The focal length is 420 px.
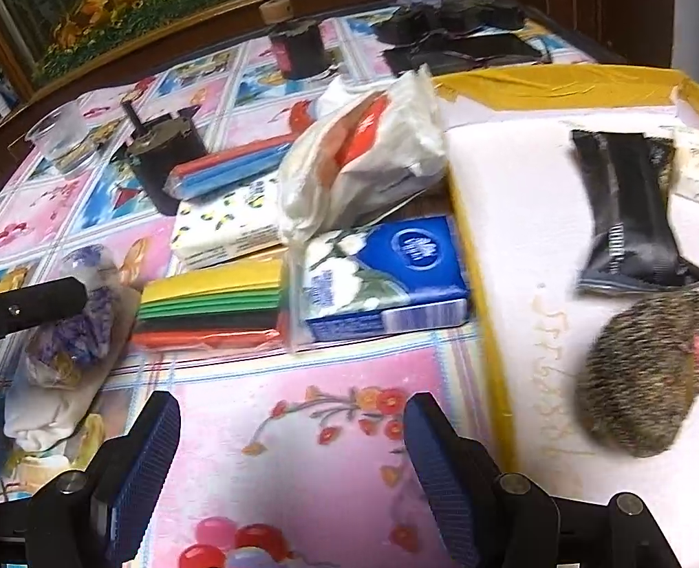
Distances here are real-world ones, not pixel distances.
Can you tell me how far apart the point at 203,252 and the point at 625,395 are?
0.221 m

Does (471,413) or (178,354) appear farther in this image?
(178,354)

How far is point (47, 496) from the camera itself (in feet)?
0.197

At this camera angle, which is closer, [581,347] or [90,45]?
[581,347]

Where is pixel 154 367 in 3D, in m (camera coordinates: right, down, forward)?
(-0.103, 0.045, 0.206)

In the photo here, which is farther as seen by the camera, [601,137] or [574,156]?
[574,156]

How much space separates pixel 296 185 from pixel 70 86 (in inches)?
57.60

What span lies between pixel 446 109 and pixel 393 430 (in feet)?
0.739

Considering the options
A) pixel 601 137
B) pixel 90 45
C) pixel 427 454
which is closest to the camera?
pixel 427 454

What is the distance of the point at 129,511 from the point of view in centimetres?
6.8

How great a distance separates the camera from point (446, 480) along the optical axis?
0.084 metres

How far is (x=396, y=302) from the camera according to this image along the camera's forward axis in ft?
0.587

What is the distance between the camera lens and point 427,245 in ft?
0.630

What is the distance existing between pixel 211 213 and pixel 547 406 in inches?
8.10

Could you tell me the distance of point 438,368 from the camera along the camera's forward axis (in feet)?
0.589

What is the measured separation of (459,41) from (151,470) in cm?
46.7

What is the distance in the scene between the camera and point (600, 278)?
0.163 metres

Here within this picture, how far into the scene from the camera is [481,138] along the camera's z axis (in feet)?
0.914

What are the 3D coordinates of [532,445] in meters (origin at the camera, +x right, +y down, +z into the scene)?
(0.074, 0.062, 0.146)

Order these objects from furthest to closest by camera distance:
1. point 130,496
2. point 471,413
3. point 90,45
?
point 90,45
point 471,413
point 130,496

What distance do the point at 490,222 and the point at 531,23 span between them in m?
0.414

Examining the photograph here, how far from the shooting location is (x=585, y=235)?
8.12 inches

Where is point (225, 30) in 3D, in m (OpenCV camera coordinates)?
(-0.363, -0.801, 1.114)
